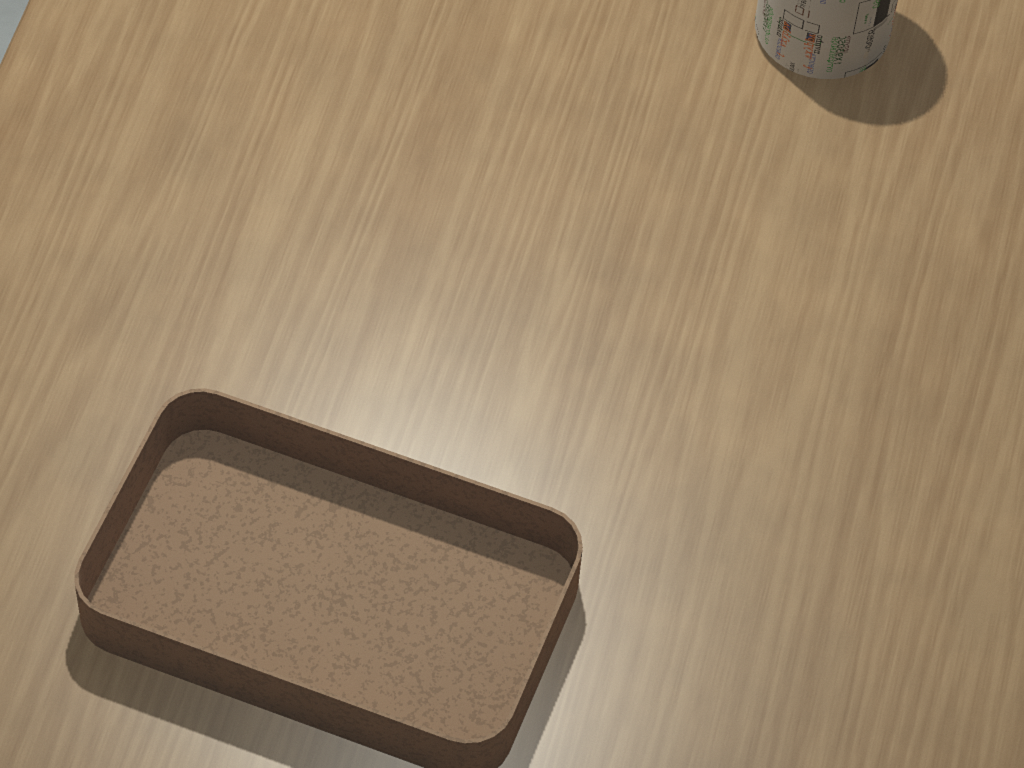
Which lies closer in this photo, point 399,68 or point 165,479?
point 165,479

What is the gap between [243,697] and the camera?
1619 mm

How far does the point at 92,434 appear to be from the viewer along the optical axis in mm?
1708

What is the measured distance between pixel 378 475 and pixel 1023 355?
0.368 metres

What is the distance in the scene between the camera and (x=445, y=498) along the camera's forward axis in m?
1.675

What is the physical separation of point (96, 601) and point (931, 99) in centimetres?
57.7

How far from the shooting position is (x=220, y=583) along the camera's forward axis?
1657mm

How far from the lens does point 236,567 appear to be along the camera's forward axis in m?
1.663

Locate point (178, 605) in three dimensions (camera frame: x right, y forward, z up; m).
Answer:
(-0.173, 1.649, -0.115)

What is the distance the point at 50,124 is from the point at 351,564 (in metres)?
0.340

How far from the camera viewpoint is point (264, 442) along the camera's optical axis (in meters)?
1.699

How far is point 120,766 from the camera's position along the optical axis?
63.04 inches

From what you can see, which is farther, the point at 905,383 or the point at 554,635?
the point at 905,383

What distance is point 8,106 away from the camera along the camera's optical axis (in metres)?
1.827

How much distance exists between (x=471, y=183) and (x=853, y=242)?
219 millimetres

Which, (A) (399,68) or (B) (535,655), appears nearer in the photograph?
(B) (535,655)

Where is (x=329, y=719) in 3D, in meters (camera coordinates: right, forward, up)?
(-0.092, 1.603, -0.169)
